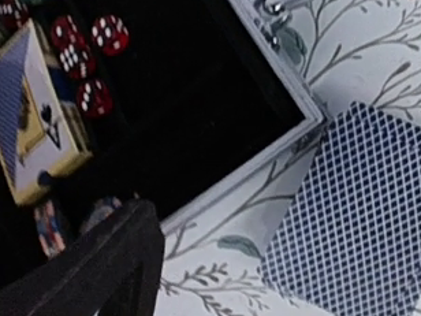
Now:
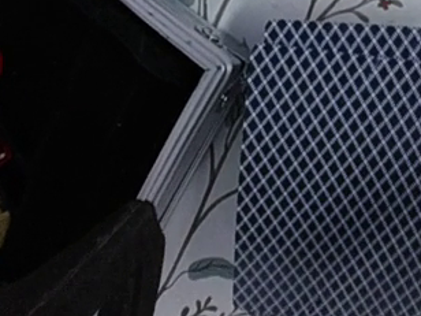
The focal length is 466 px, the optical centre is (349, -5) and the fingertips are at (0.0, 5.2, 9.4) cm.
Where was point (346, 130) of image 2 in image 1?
[377, 183]
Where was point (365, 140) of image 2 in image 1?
[386, 193]
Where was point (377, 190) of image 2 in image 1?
[382, 225]
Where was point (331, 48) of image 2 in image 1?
[387, 131]
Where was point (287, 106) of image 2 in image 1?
[347, 156]
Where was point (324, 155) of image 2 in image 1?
[357, 194]
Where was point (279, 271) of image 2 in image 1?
[298, 257]
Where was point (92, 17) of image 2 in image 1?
[239, 55]
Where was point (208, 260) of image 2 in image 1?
[238, 237]
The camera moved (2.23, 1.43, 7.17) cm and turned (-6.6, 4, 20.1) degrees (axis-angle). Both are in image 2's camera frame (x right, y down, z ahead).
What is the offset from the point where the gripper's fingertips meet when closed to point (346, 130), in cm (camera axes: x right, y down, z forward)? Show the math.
Match in image 1: (377, 183)
Lens distortion: too large to triangulate
Depth by eye: about 12.0 cm
Right of the camera = (x - centre x) * depth / focal length = (346 - 349) * 12.0 / 466 = -0.1 cm
Down from the camera = (y - centre y) * depth / focal length = (130 - (-5)) * 12.0 / 466 = 3.5 cm
Offset = (right, down, depth) - fingertips = (-0.1, 3.5, 12.0) - (0.0, 5.2, 9.4) = (-0.1, -1.7, 2.6) cm
Is that point where the fingertips would close? no
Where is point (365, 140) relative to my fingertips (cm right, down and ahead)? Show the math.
Match in image 1: (386, 193)
Lens distortion: too large to triangulate
Depth by eye: about 11.9 cm
Right of the camera = (x - centre x) * depth / focal length = (365 - 349) * 11.9 / 466 = 0.4 cm
Down from the camera = (y - centre y) * depth / focal length = (140 - (-5)) * 11.9 / 466 = 3.7 cm
Offset = (right, down, depth) - fingertips = (0.4, 3.7, 11.9) - (0.0, 5.2, 9.4) = (0.4, -1.5, 2.5) cm
Is that point where the fingertips would close? no
